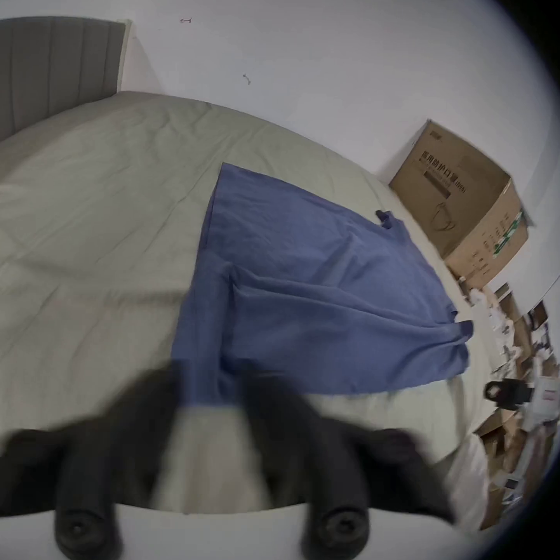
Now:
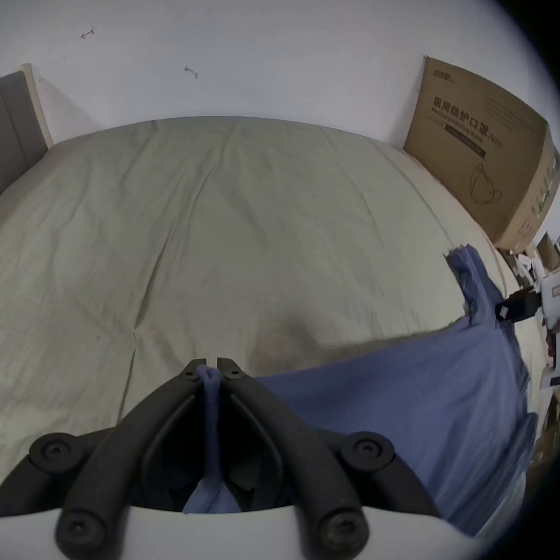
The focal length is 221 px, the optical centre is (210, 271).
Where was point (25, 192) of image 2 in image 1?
[110, 109]
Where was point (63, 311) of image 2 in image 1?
[162, 155]
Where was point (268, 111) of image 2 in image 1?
[291, 125]
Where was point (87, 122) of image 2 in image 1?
[156, 85]
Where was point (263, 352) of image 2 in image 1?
[263, 193]
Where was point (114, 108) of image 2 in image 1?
[181, 83]
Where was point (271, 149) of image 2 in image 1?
[284, 143]
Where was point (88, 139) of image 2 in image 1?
[156, 96]
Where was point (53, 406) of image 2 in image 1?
[152, 179]
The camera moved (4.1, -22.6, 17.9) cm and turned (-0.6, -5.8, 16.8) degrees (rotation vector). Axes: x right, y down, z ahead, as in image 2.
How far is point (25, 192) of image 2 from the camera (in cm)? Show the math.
Match in image 1: (110, 109)
Lens distortion: too large to triangulate
Depth by eye ≈ 37.9 cm
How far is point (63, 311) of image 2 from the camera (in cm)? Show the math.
Match in image 1: (162, 155)
Lens distortion: too large to triangulate
Depth by eye ≈ 18.9 cm
